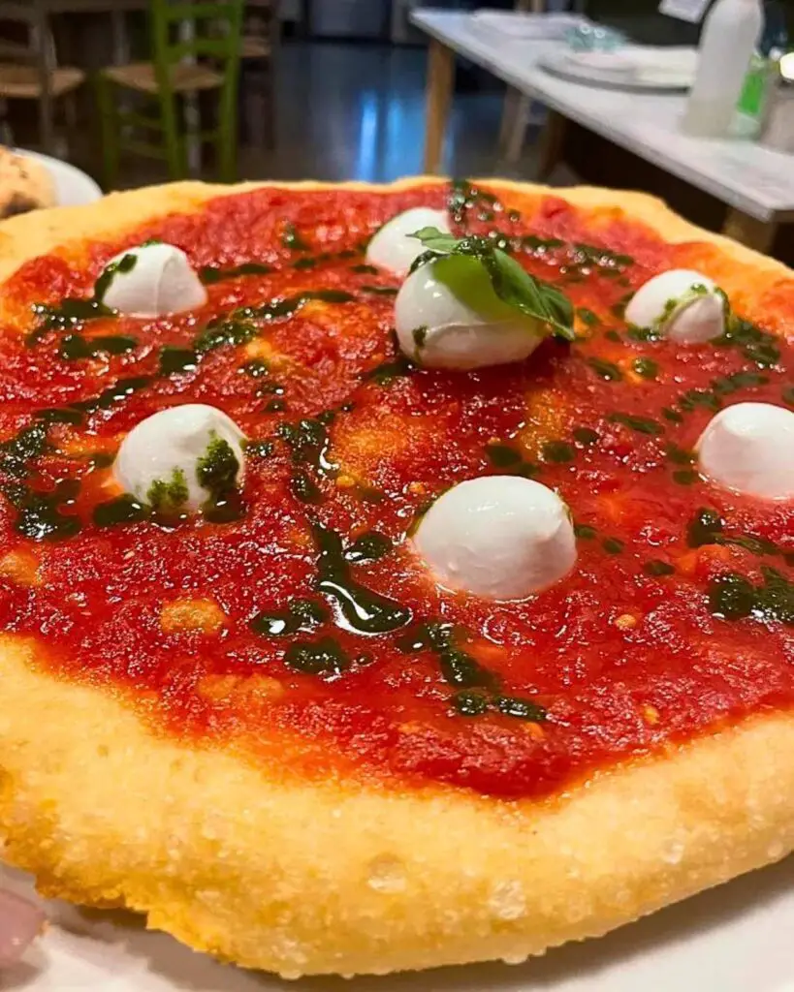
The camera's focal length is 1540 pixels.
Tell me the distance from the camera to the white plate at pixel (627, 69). 2.75 m
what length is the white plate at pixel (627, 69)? 0.28 m
